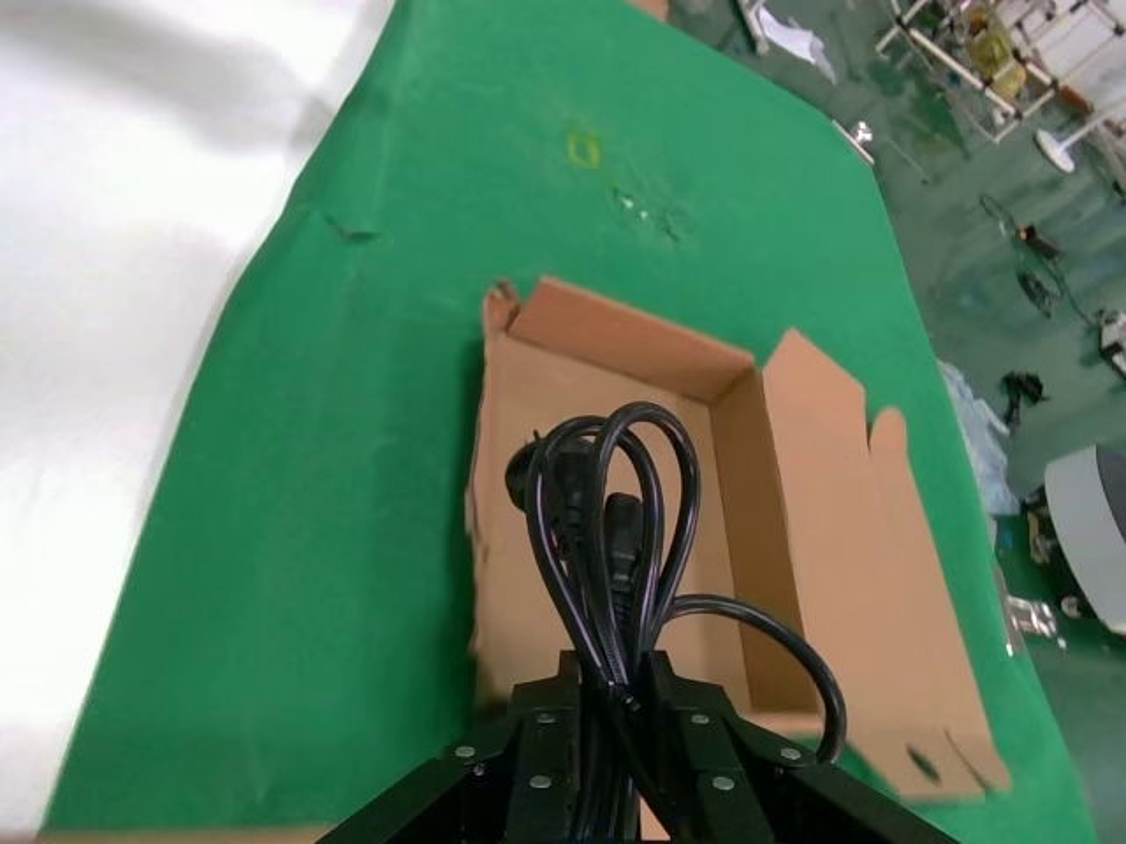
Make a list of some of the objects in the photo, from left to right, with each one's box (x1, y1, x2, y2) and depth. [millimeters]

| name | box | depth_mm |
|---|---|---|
| open cardboard box | [468, 280, 1010, 798] | 461 |
| clear plastic bag | [940, 360, 1020, 515] | 2360 |

